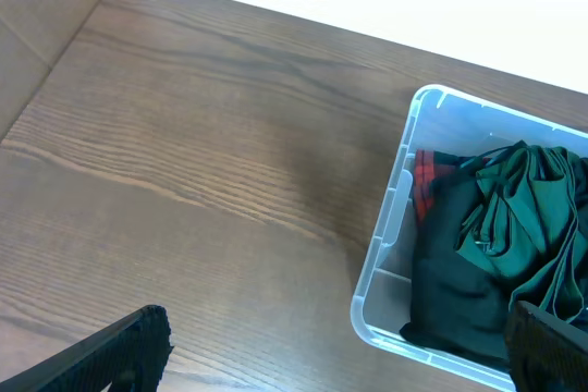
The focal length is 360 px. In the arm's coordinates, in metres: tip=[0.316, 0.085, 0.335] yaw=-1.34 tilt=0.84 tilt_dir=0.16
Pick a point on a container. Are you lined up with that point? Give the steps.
Container: at (458, 124)
Spot straight below the gripper: (302, 332)
Offset right in the picture ≈ 0.176 m
Offset up in the picture ≈ 0.234 m
Picture right, in the arm's axes = (cos(yaw), sin(yaw)) = (cos(-1.34), sin(-1.34)) = (0.229, -0.973)
Picture up, in the arm's axes = (-sin(yaw), cos(yaw)) = (0.973, 0.229)
Move = offset right × picture right + offset up × picture up = 0.176 × (0.229, -0.973) + 0.234 × (0.973, 0.229) = (0.268, -0.118) m
Goal = tip + move = (0.316, 0.085) + (0.268, -0.118) = (0.584, -0.033) m
Distance to move = √(0.268² + (-0.118)²) = 0.293 m
Lined up (within 0.02 m)? 0.293 ≥ 0.02, so no
